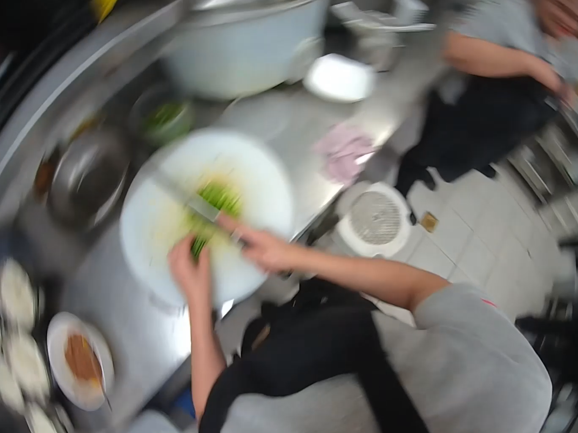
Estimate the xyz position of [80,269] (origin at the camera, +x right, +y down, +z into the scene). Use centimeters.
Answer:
(-53.3, 13.1, 49.0)

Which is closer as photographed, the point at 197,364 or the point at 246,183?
the point at 197,364

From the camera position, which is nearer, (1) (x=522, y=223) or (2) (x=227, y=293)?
(2) (x=227, y=293)

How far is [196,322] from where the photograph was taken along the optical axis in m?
0.394

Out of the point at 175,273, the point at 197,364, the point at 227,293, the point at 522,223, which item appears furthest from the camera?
the point at 522,223

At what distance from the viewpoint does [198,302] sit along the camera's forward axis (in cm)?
40.1

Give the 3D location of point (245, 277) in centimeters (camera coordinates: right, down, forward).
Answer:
(-8.1, 11.2, 46.9)

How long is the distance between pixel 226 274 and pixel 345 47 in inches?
26.31

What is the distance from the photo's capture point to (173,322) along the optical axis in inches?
17.44

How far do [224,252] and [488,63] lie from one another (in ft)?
2.840

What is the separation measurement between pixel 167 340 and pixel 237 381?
0.286 meters

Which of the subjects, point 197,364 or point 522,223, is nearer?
point 197,364

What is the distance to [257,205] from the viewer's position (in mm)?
498

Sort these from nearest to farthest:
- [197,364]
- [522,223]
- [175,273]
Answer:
[197,364] < [175,273] < [522,223]

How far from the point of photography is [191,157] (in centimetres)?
51.7

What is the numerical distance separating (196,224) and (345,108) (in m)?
0.447

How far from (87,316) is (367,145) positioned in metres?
0.807

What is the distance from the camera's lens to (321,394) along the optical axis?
0.589ft

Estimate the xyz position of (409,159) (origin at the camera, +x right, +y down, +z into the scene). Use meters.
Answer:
(0.586, -0.279, 1.151)

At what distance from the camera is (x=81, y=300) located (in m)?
0.479

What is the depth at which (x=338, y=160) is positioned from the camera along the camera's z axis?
1.741 feet

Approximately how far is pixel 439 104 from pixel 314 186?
2.568 feet

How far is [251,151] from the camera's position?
530 mm
